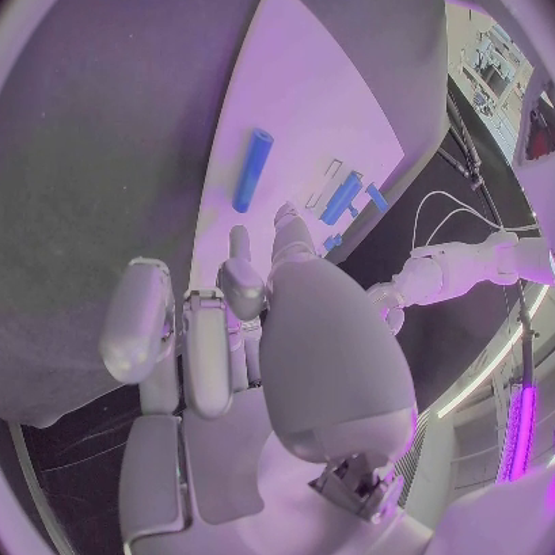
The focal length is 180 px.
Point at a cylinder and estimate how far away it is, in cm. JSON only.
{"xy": [251, 171], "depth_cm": 11.1}
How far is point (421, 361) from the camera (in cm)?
83.5
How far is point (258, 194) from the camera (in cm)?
15.3
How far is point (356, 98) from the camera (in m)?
0.12
